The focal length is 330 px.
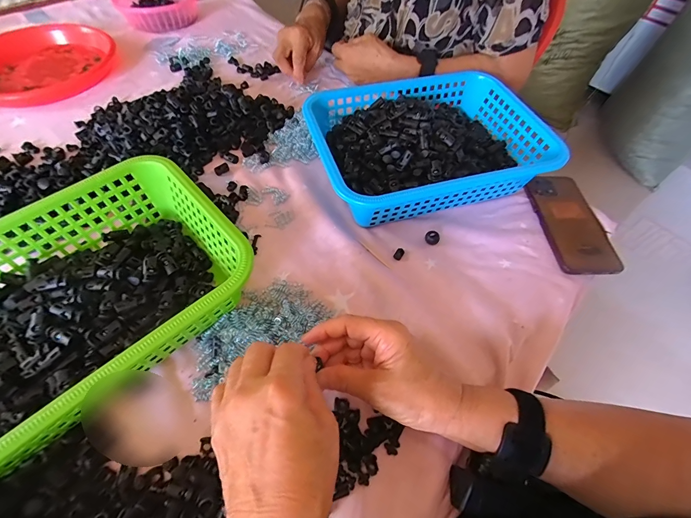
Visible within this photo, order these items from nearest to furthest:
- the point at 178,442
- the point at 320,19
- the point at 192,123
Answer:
1. the point at 178,442
2. the point at 192,123
3. the point at 320,19

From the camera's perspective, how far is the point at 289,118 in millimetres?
532

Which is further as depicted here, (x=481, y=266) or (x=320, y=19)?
(x=320, y=19)

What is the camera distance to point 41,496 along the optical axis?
253mm

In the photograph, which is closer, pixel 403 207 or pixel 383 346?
pixel 383 346

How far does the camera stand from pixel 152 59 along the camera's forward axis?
62.8 centimetres

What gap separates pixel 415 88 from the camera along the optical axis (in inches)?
19.11

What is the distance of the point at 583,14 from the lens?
1.156 m

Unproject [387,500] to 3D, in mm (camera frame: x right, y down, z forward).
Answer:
(34, 193, 261)

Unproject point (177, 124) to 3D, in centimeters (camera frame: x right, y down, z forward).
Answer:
(-24.1, -19.3, 46.9)

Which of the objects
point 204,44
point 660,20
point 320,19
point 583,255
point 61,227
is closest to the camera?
point 61,227

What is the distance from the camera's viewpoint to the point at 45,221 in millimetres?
334

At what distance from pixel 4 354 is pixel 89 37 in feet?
2.061

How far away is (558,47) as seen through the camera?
1279 mm

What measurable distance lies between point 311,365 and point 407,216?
233 mm

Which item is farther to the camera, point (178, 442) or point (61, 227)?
point (61, 227)

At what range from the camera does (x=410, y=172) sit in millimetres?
422

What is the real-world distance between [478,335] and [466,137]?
292 millimetres

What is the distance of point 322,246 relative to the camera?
400mm

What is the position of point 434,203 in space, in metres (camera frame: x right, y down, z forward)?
(0.111, -0.070, 0.409)

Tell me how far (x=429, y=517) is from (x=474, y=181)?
337 millimetres

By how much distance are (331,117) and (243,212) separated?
190mm

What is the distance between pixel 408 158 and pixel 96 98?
21.56 inches
